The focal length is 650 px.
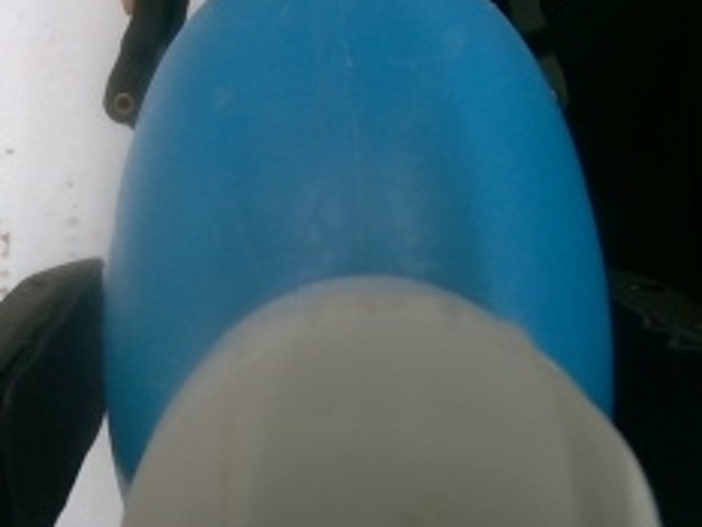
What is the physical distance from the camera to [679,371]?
80 mm

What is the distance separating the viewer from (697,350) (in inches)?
3.09

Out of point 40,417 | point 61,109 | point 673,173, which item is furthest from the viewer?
point 673,173

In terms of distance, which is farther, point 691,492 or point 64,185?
point 64,185

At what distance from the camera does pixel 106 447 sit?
0.385 metres

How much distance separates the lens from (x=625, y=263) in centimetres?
47.7

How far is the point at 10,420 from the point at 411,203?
0.160 ft

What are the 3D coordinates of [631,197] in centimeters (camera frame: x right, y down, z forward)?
(18.8, -4.5, 47.1)

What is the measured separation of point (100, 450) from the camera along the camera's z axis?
384mm

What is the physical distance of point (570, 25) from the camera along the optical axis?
0.467m

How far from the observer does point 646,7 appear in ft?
1.526

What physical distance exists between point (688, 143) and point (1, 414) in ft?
1.524

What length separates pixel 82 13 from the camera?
1.202 feet

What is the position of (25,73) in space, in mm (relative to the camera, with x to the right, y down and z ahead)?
(-194, -113, 365)

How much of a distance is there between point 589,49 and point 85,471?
1.414ft

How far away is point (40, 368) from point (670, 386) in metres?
0.075

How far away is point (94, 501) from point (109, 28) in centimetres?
28.7

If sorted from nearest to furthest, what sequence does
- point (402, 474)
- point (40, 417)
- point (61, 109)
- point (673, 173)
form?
point (402, 474) < point (40, 417) < point (61, 109) < point (673, 173)

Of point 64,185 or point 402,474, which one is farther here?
point 64,185

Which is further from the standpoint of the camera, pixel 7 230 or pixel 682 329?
pixel 7 230

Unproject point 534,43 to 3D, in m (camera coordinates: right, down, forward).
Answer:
(0.040, -0.048, 0.148)

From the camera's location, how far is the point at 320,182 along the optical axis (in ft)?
0.222
